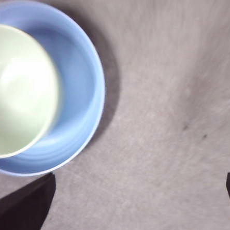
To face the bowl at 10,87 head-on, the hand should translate 163 millimeters left and 8 millimeters up.
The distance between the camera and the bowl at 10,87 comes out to 292 millimeters.
